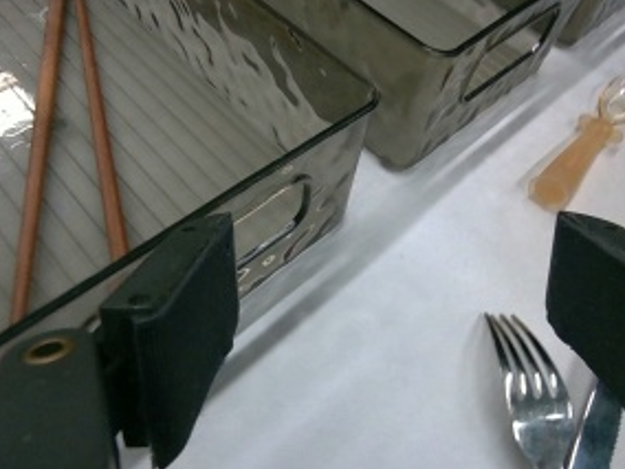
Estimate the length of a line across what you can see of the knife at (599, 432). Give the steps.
Actual size ~ 1.4 cm
Endpoints: (579, 426), (614, 437)
Apparent size = sqrt((614 - 579)**2 + (437 - 426)**2) = 37 px
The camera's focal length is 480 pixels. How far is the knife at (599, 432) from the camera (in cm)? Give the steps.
Distance from the camera = focal length * actual size / apparent size = 480 * 1.4 / 37 = 18.2 cm
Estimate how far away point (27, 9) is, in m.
0.28
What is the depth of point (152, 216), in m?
0.21
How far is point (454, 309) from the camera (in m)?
0.21
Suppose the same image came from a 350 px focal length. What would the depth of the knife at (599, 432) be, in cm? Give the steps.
Distance from the camera = focal length * actual size / apparent size = 350 * 1.4 / 37 = 13.2 cm
